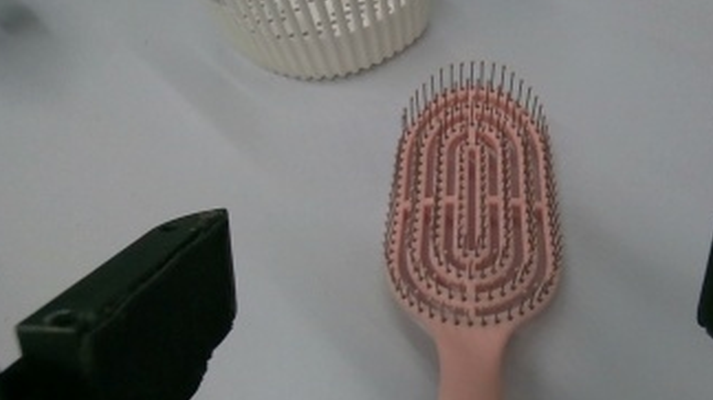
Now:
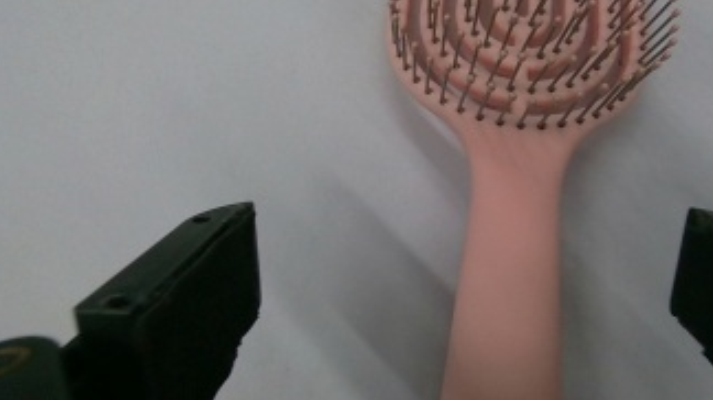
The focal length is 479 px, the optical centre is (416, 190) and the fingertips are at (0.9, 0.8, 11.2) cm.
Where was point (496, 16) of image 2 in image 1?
[454, 253]
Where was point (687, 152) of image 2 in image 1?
[599, 333]
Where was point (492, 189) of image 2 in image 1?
[453, 368]
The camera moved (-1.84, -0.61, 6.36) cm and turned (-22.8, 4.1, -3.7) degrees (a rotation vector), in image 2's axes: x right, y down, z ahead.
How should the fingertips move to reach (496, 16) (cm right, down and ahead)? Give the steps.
Same point in image 1: (454, 253)
Lens distortion: small
With the camera's turn undone = (454, 253) rotated by (22.8, -4.1, 3.7) degrees = (422, 60)
Parallax in x = 422 - 496 = -74 px
Pixels from centre = 422 - 416 = 6 px
Depth = (focal length × move right - pixels from centre × move ahead) / parallax = (479 × (-1.84) - 6 × 6.36) / (-74) = (-881.36 - 38.16) / (-74) = -919.52 / (-74) = 12.4 cm
Right of the camera = (x - centre x) × depth / focal length = (496 - 416) × 12.4 / 479 = 2.1 cm
Down from the camera = (y - centre y) × depth / focal length = (16 - 190) × 12.4 / 479 = -4.5 cm
From the fingertips = (right, down, depth) - fingertips = (2.1, -4.5, 12.4) - (0.9, 0.8, 11.2) = (1.2, -5.3, 1.2) cm
Would the fingertips close on that exact spot? no
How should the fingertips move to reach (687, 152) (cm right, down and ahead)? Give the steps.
Same point in image 1: (599, 333)
Lens distortion: small
With the camera's turn undone = (599, 333) rotated by (22.8, -4.1, 3.7) degrees = (551, 147)
Parallax in x = 551 - 687 = -136 px
Pixels from centre = 551 - 416 = 135 px
Depth = (focal length × move right - pixels from centre × move ahead) / parallax = (479 × (-1.84) - 135 × 6.36) / (-136) = (-881.36 - 858.6) / (-136) = -1739.96 / (-136) = 12.8 cm
Right of the camera = (x - centre x) × depth / focal length = (687 - 416) × 12.8 / 479 = 7.2 cm
Down from the camera = (y - centre y) × depth / focal length = (152 - 190) × 12.8 / 479 = -1.0 cm
From the fingertips = (right, down, depth) - fingertips = (7.2, -1.0, 12.8) - (0.9, 0.8, 11.2) = (6.3, -1.8, 1.6) cm
Would the fingertips close on that exact spot? no
